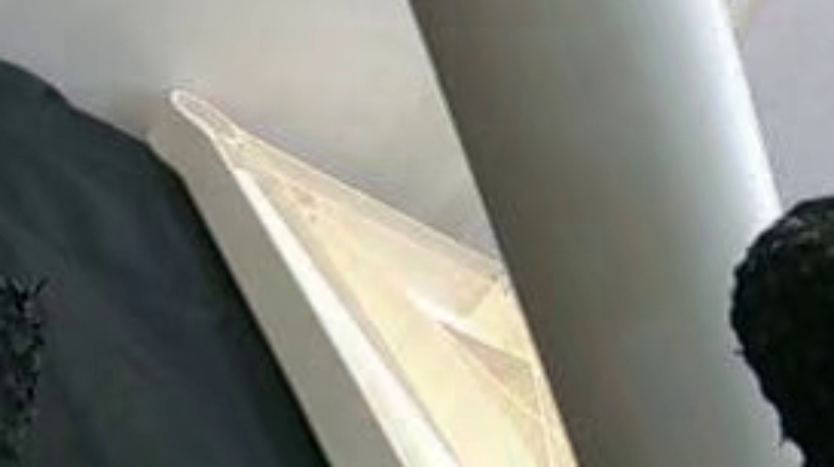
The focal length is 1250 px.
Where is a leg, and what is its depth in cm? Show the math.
Pixel: (554, 50)
Endpoints: (487, 208), (754, 111)
Apparent span = √((754 − 487)² + (208 − 111)²) = 284 px
Actual span ≈ 3.0 cm
Depth = focal length × actual span / apparent span = 1250 × 3.0 / 284 = 13.2 cm
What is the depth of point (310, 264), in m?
0.688
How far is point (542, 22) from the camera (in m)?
0.125
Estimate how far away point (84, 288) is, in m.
0.556
